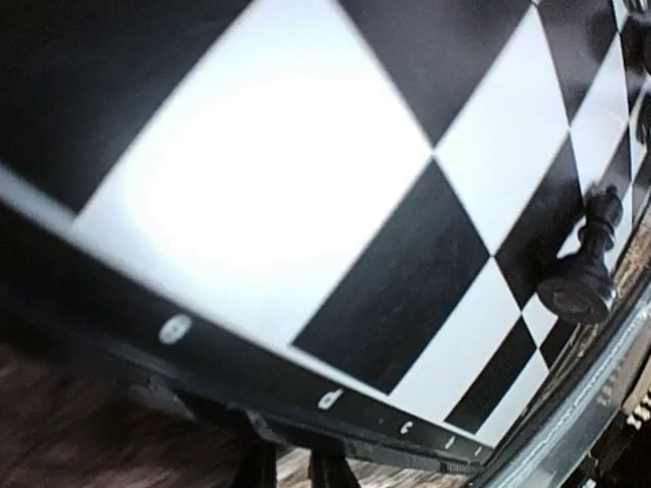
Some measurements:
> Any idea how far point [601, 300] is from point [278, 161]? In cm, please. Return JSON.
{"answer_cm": 10.3}
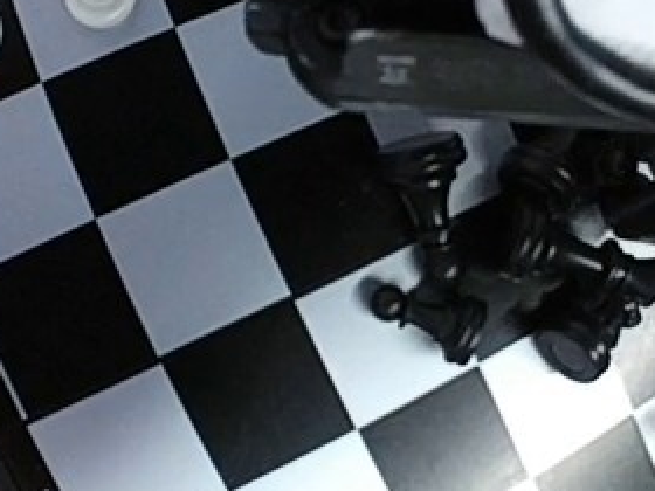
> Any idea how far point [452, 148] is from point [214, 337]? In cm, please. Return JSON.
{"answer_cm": 6.4}
